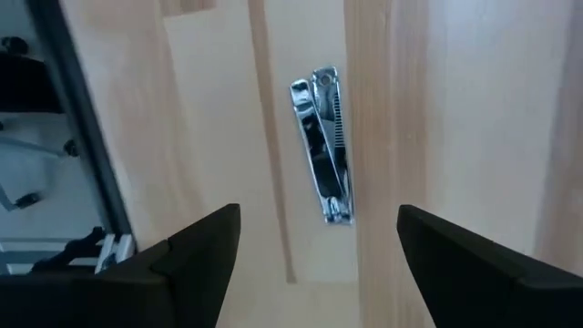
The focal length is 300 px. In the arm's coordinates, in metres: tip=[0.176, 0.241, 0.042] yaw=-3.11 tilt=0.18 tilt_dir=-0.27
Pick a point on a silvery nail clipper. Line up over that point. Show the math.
Silvery nail clipper: at (324, 145)
Spot straight below the gripper: (327, 172)
Gap right in the image ≈ -0.003 m
Gap up in the image ≈ 0.015 m
Image right, in the arm's axes = (cos(yaw), sin(yaw)) = (cos(-3.11), sin(-3.11)) = (-1.000, -0.032)
Image up, in the arm's axes = (-sin(yaw), cos(yaw)) = (0.032, -1.000)
Move = gap right × image right + gap up × image up = -0.003 × (-1.000, -0.032) + 0.015 × (0.032, -1.000) = (0.003, -0.015) m
New position = tip + move = (0.176, 0.241) + (0.003, -0.015) = (0.179, 0.226) m
Length of the move = √(0.003² + (-0.015)²) = 0.015 m
Lined up before the move (within 0.02 m)? 0.015 < 0.02, so yes
